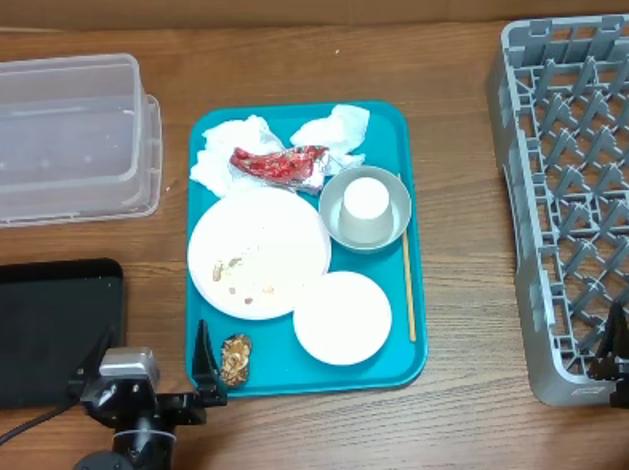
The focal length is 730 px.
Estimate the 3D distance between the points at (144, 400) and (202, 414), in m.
0.064
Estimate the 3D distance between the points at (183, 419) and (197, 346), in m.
0.075
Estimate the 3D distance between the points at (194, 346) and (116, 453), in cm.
14.6
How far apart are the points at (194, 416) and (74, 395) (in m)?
0.116
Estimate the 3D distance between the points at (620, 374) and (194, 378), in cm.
40.7
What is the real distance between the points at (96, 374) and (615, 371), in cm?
51.5
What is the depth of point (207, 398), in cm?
73.3
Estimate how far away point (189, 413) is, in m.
0.703
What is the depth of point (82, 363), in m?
0.711
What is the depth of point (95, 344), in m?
0.728
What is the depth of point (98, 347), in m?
0.730
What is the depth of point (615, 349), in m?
0.696
